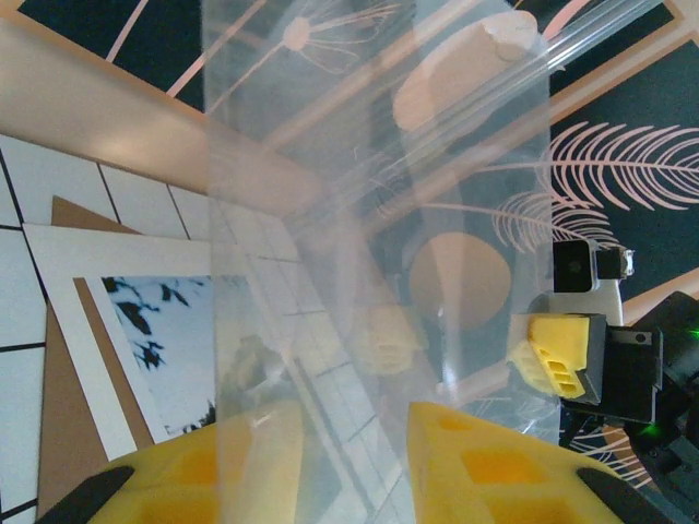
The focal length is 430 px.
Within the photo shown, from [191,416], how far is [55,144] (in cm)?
29.3

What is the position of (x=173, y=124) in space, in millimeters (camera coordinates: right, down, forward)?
(-191, -153, 472)

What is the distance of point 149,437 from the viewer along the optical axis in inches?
13.56

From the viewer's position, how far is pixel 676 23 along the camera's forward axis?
0.65 m

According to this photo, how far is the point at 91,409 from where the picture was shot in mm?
315

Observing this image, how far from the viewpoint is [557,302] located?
1.035 feet

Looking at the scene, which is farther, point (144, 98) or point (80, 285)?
point (144, 98)

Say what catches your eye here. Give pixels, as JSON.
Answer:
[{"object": "sheet", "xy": [328, 218]}]

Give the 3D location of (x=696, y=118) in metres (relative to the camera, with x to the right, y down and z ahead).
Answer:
(0.531, -0.223, 0.652)

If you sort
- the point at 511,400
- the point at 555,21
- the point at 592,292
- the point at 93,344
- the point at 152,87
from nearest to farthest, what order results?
the point at 511,400 < the point at 592,292 < the point at 93,344 < the point at 152,87 < the point at 555,21

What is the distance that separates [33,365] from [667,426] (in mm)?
475

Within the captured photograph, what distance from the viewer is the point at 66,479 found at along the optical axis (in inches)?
10.93

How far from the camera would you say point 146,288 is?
16.82 inches

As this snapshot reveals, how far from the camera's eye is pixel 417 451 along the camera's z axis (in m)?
0.08

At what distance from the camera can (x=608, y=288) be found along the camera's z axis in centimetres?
32.2

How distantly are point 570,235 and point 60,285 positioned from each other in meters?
0.71

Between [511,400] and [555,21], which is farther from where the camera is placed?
[555,21]

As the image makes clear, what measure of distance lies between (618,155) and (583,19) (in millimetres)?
217
